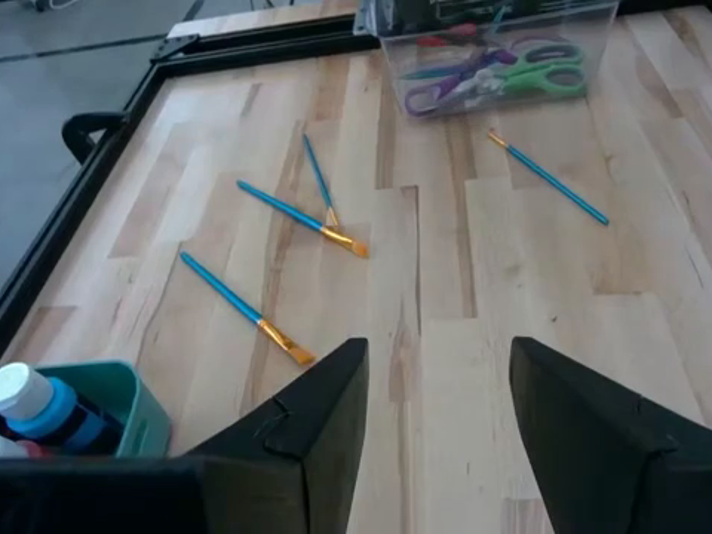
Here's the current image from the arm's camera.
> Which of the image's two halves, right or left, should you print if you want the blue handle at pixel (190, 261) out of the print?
Right
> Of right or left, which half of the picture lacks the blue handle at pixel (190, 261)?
Right
